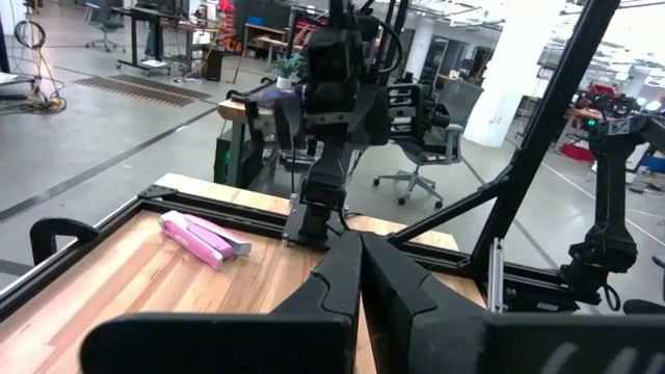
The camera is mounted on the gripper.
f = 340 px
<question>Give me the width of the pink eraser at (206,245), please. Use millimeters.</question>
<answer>46 mm</answer>
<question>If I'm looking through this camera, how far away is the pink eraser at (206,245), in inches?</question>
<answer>24 in</answer>
